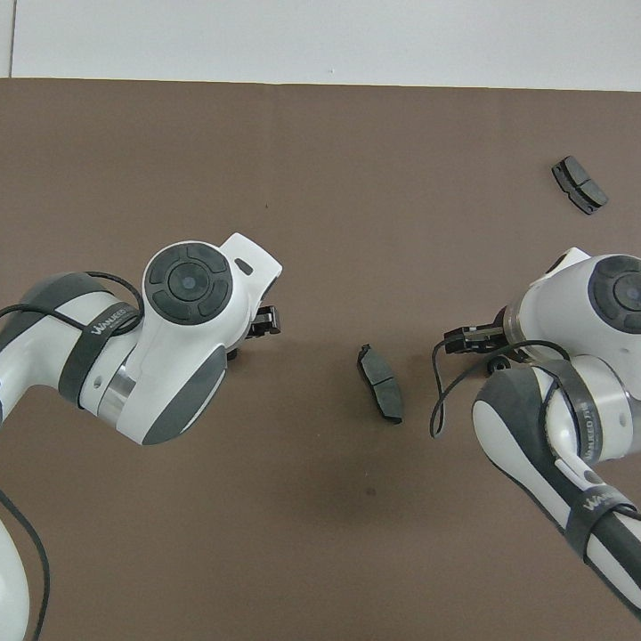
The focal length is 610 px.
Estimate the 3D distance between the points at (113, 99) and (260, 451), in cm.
57.1
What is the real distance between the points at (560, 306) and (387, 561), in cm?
46.3
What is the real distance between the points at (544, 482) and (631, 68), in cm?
76.3
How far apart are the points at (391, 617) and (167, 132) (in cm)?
76.2
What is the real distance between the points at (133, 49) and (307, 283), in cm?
45.2
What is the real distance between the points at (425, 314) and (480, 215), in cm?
17.1
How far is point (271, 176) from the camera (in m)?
0.905
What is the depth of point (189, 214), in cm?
89.6
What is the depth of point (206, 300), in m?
0.480
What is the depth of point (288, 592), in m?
0.827
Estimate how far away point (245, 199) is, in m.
0.900
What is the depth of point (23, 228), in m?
0.891
